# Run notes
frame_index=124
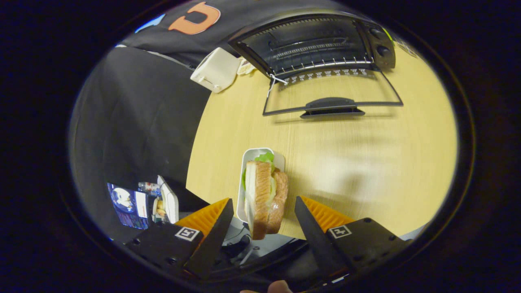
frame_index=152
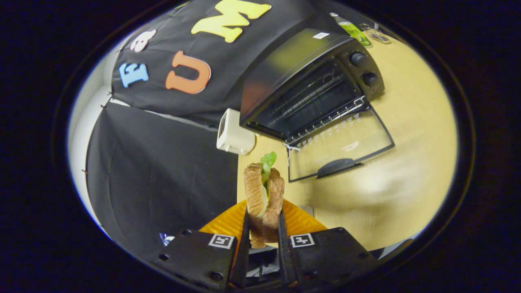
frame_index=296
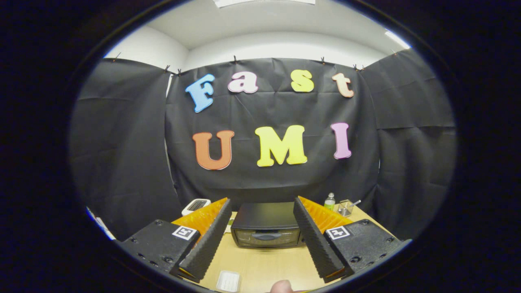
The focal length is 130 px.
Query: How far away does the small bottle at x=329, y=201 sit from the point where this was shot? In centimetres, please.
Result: 59.2
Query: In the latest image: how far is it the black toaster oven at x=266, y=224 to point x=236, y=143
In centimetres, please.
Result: 65.1
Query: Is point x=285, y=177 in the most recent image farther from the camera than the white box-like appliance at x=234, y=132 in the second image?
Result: yes
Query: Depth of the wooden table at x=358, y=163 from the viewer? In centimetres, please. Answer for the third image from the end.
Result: 16.4
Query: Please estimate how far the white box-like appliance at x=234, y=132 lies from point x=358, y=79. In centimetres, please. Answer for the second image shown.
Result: 46.4
